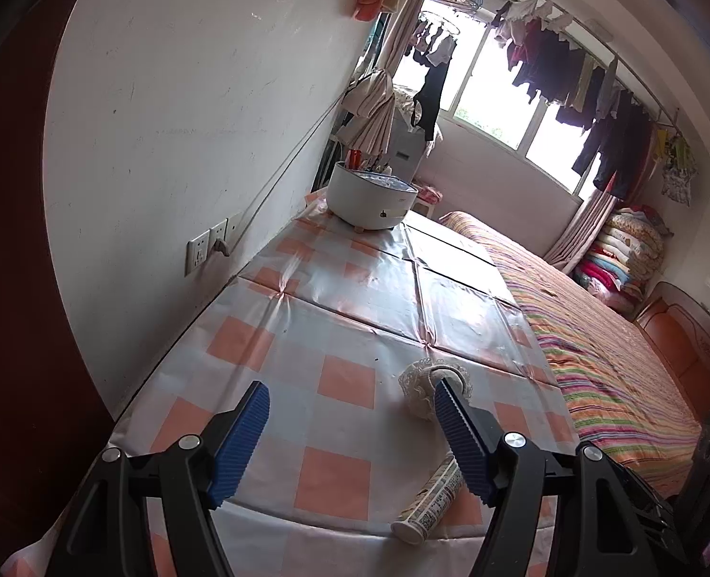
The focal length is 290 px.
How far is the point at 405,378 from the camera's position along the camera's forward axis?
0.278 metres

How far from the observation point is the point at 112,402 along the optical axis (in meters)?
0.381

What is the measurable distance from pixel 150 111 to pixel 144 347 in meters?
0.446

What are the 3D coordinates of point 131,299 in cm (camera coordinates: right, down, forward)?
(-39.3, 1.3, 40.4)

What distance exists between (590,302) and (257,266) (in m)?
1.650

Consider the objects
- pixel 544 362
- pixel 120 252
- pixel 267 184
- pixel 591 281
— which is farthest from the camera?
pixel 591 281

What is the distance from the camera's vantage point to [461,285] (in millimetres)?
598

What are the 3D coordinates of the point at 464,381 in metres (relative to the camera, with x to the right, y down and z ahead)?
(0.115, 0.096, 0.280)

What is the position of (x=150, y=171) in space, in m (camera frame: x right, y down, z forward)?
(-0.314, -0.187, 0.344)

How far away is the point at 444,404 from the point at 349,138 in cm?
172.4

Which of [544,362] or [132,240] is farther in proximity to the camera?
[544,362]

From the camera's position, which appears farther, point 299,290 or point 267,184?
point 267,184

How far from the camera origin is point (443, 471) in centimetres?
19.8

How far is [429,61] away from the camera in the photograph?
1.332 m

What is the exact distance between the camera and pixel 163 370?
205 mm

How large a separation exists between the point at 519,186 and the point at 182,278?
2.813 metres

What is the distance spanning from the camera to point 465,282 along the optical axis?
2.024 feet

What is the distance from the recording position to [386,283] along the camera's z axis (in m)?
0.477

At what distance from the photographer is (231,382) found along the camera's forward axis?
0.742 feet

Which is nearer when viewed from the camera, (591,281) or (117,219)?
(117,219)

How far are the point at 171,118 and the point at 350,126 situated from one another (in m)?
1.401

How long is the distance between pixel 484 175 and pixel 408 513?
109.17 inches

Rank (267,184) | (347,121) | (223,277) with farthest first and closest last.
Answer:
(347,121)
(267,184)
(223,277)
